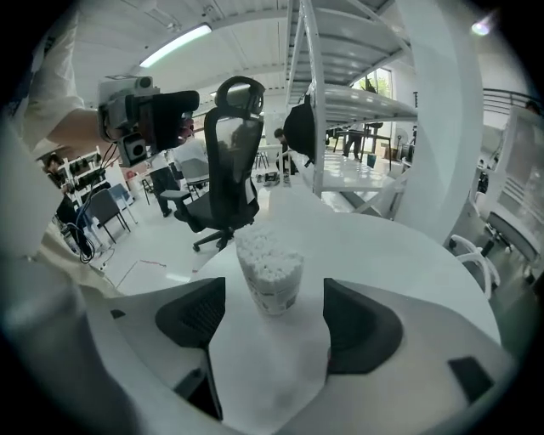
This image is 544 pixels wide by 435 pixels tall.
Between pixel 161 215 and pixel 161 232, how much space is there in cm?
64.2

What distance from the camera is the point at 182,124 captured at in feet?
0.455

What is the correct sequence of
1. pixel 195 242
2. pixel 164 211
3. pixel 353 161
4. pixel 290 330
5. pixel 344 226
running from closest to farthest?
pixel 290 330 < pixel 344 226 < pixel 353 161 < pixel 195 242 < pixel 164 211

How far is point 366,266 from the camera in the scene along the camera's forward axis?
0.165 meters

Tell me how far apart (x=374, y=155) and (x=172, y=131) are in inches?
124.47

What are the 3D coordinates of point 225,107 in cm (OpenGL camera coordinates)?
(-18.6, 42.2, -39.1)

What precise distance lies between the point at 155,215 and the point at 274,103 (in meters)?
4.750

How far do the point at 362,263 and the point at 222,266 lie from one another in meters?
0.218

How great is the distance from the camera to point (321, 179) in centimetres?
50.6

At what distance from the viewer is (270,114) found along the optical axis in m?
3.707

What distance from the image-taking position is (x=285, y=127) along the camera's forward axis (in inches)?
17.72

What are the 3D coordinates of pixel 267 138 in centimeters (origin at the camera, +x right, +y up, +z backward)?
(-22.5, 270.0, -407.2)

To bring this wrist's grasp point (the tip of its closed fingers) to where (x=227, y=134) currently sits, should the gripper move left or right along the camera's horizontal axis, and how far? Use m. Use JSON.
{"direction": "left", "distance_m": 0.192}

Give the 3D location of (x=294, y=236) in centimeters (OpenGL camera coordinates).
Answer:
(3.8, -3.8, -23.3)

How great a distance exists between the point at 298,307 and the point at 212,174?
0.593m

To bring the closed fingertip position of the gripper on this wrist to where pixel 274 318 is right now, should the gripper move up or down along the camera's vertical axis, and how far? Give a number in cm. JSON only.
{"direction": "down", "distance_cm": 6.3}

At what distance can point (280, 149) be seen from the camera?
1.581m

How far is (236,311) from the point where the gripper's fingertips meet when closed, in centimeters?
7.9

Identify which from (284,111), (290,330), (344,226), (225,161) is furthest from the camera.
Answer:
(284,111)

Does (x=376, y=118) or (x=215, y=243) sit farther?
(x=215, y=243)

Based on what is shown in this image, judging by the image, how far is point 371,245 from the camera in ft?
0.636

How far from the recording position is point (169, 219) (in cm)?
176.8

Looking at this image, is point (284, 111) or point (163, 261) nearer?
point (163, 261)

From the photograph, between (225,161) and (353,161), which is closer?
(225,161)

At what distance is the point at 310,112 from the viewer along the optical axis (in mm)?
392

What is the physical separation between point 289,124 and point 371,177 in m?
0.574

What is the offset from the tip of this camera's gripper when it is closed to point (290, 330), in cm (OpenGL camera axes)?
(2.5, -7.1, -0.4)
